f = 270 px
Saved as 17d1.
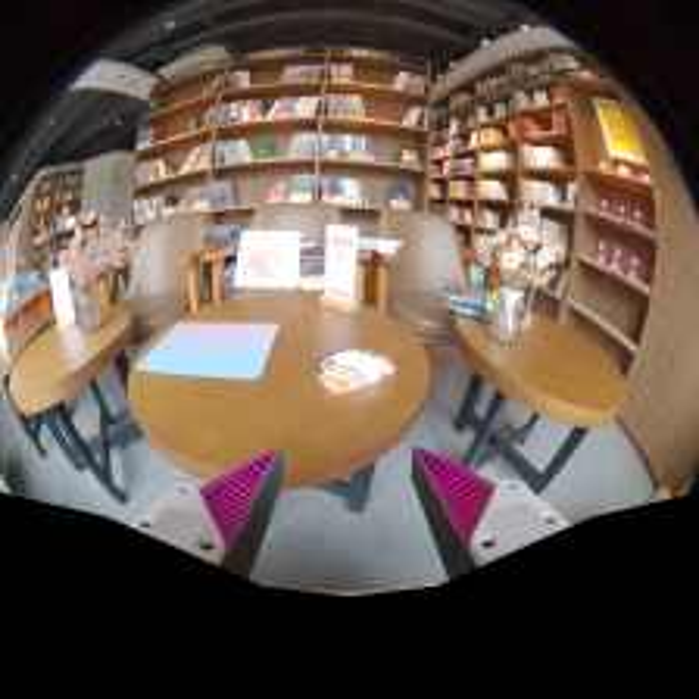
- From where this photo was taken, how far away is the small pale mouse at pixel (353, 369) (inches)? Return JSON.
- {"value_in": 15.7}
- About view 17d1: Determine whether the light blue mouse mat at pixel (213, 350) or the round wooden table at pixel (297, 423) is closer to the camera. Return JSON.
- {"value": "round wooden table"}
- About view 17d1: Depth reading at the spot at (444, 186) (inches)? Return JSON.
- {"value_in": 139.6}
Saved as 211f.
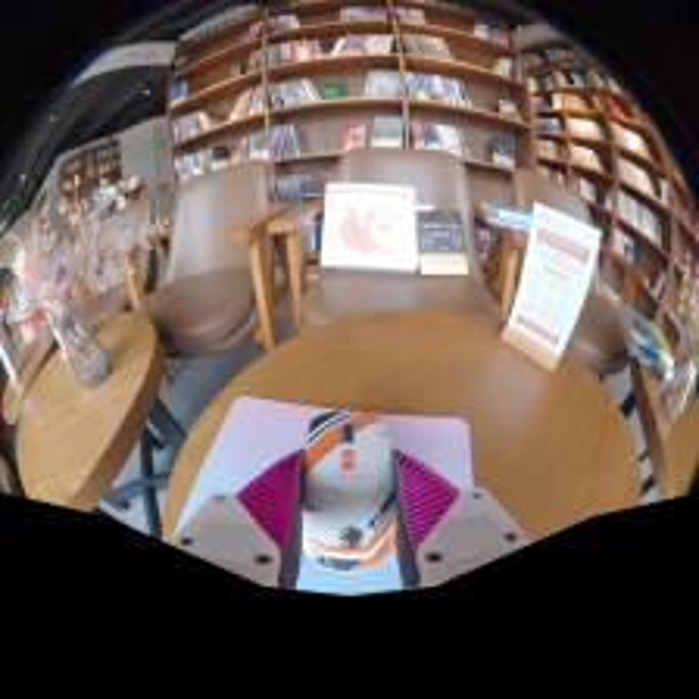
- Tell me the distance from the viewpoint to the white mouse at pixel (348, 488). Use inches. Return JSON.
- {"value_in": 5.0}
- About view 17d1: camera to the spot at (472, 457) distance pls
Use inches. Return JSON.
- {"value_in": 25.4}
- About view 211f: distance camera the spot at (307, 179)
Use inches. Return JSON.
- {"value_in": 60.1}
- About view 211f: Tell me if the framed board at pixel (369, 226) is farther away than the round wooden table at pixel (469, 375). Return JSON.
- {"value": true}
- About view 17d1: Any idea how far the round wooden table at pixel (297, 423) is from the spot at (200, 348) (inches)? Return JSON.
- {"value_in": 11.0}
